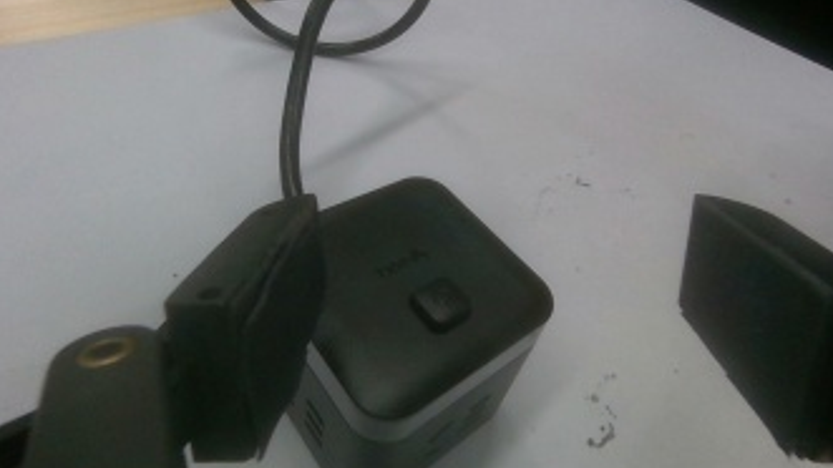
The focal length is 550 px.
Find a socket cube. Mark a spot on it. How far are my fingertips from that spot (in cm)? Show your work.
Where the fingertips would meet: at (497, 227), depth ≈ 11.2 cm
Socket cube: at (419, 310), depth ≈ 12.8 cm
Ahead = object depth − fingertip depth = 12.8 − 11.2 = 1.6 cm
Right of the fingertips ≈ -1.7 cm
Down from the fingertips ≈ 2.0 cm
Distance = √(ahead² + right² + down²) = √(1.6² + (-1.7)² + 2.0²) = 3.1 cm
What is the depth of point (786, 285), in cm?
7.5
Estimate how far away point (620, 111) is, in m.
0.333
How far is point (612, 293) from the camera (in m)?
0.224
